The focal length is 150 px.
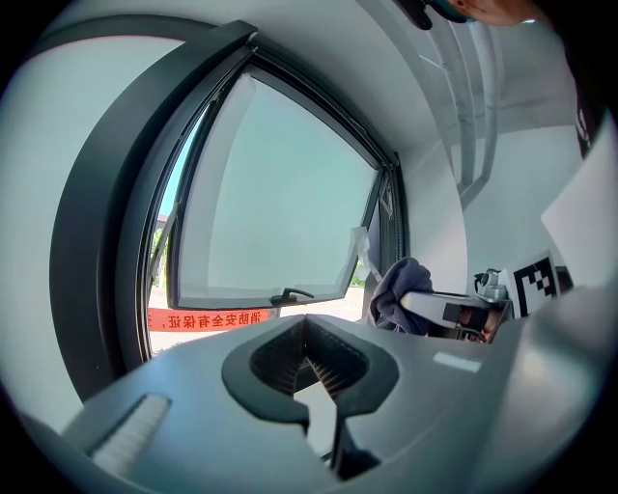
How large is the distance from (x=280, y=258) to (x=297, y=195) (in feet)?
0.800

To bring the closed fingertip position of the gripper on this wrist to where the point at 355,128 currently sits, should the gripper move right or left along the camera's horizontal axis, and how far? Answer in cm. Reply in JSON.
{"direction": "right", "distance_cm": 17.9}

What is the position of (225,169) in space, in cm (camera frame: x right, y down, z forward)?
(-23.6, -22.2, 35.8)

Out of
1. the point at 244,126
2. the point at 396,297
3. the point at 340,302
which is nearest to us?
the point at 396,297

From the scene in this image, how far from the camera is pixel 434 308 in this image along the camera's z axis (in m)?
0.122

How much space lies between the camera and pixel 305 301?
63.7cm

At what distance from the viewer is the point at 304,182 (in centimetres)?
52.2

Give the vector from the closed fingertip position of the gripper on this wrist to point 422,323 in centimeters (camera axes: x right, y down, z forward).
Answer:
(13.0, 4.0, 2.7)

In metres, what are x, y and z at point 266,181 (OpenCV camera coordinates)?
(-0.135, -0.210, 0.440)

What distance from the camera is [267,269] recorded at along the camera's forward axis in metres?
0.525

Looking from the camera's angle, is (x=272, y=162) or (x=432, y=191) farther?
(x=432, y=191)

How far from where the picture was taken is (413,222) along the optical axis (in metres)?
0.630

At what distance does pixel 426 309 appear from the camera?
12.9cm

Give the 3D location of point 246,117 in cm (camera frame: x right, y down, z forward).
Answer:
(-18.6, -39.6, 33.9)

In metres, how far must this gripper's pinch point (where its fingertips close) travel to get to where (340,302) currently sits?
0.767

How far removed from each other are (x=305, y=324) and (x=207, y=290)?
46.0 centimetres

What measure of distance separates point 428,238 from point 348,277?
1.506 ft

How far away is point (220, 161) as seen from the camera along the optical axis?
0.341 meters

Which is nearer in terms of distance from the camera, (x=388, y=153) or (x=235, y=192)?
(x=235, y=192)

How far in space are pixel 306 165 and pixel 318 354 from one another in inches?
22.40

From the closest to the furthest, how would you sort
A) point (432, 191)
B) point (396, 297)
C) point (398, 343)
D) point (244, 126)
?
point (398, 343), point (396, 297), point (244, 126), point (432, 191)

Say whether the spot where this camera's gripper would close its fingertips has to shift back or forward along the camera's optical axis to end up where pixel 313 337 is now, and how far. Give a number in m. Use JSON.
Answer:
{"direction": "back", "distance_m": 0.019}

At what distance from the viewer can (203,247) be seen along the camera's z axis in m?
0.376

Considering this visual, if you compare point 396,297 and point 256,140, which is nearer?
point 396,297

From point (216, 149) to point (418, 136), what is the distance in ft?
3.002

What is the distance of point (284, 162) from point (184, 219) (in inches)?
14.06

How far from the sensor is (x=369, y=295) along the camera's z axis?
0.797 meters
